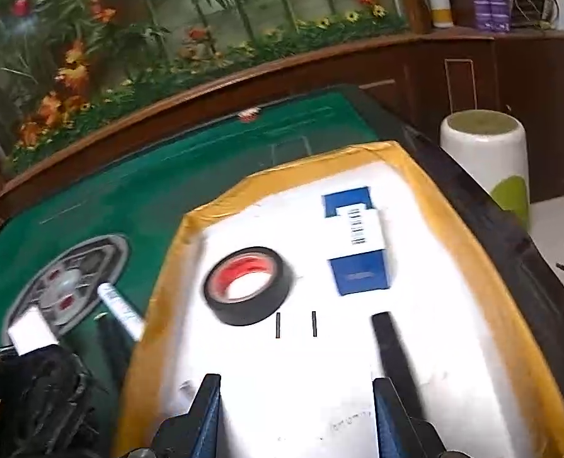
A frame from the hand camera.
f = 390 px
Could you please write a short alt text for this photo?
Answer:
A white board with yellow-brown taped edges lies on a green tabletop, with tape and a small blue and white box on it.
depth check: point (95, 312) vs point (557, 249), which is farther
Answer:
point (557, 249)
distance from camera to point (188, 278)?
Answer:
29.1 cm
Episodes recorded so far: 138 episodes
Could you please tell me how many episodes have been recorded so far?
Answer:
138 episodes
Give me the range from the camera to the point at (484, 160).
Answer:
101.3 cm
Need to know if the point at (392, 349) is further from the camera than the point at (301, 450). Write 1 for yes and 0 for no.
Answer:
1
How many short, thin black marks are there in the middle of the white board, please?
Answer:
Two marks
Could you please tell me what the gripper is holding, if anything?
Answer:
The gripper doesn't appear to be holding anything; its jaws are open.
